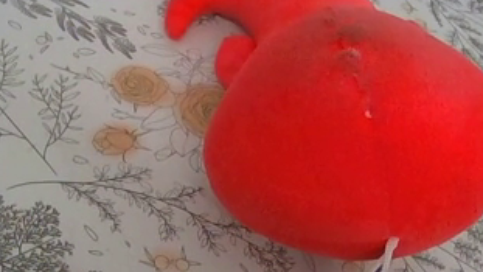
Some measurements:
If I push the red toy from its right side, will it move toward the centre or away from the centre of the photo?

Toward the centre.

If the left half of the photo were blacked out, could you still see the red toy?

Yes.

